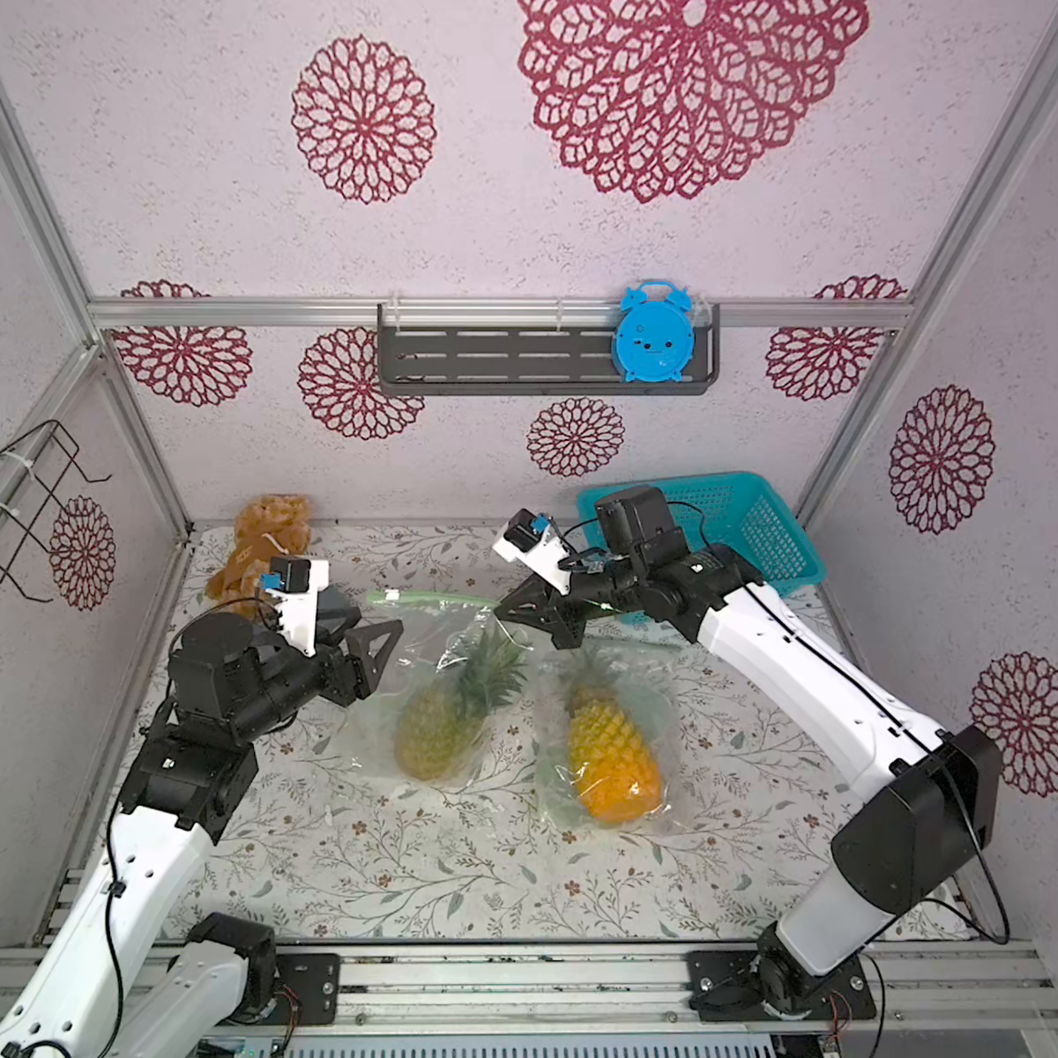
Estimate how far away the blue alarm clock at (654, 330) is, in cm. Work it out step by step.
Edges: (614, 330), (694, 330)
Real size ≈ 10.8 cm
Apparent size = 694 - 614 = 80 px
Focal length ≈ 660 px
Depth = focal length · real size / apparent size = 660 · 10.8 / 80 = 89.1 cm
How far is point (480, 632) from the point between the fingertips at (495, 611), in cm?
3.1
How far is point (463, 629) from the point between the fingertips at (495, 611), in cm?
4.5
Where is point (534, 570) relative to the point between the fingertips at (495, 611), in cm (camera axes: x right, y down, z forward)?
3.5, -4.5, -8.8
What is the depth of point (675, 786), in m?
0.92
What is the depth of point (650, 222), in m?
0.87
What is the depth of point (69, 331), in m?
0.94
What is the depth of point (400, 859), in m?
0.85
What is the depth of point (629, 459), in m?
1.19
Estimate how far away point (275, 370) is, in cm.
103.7
